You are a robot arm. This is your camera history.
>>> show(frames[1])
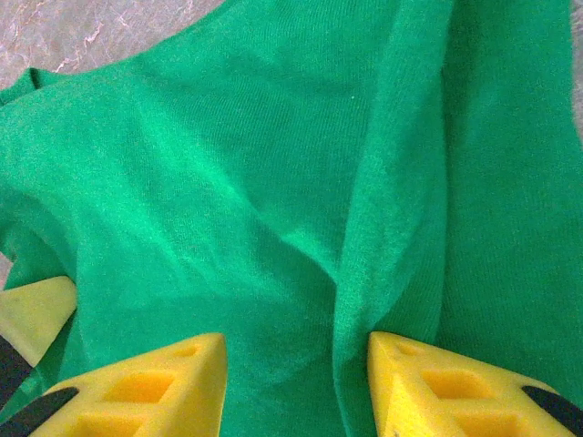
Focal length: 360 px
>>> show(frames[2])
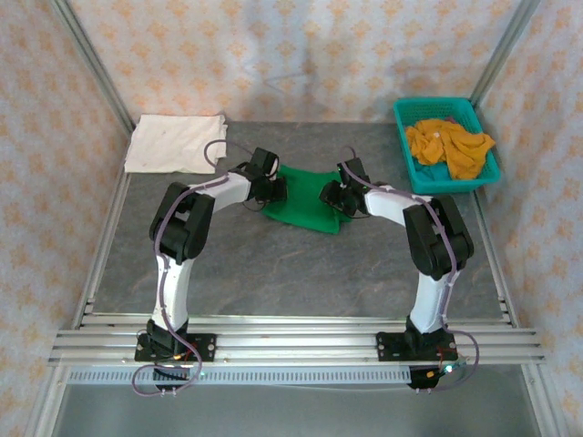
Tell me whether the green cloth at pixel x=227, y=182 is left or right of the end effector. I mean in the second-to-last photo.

Left

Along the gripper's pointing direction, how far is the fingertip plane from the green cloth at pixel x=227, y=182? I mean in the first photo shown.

Around 3.4cm

